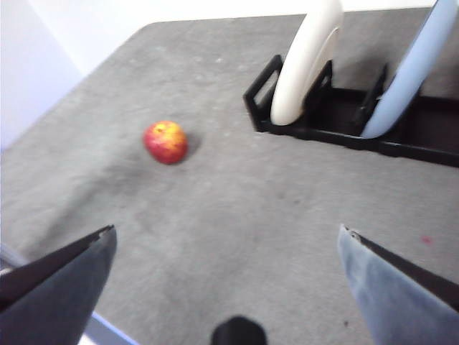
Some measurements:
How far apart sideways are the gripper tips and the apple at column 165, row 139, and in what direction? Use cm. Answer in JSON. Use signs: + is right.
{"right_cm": -11.7}
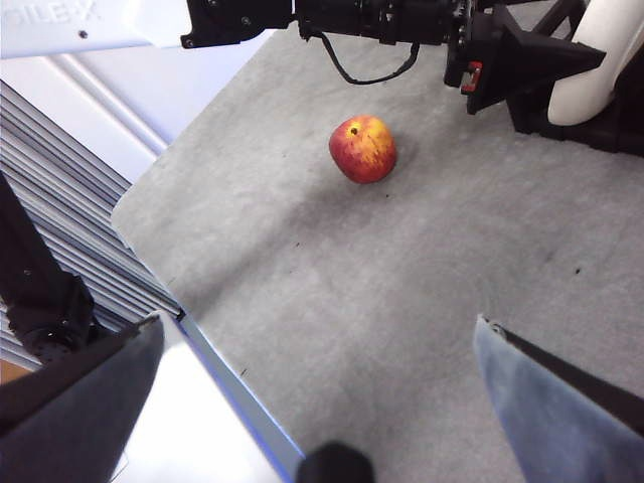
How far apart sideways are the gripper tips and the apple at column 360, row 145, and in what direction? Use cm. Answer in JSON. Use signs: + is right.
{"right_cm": 3.4}
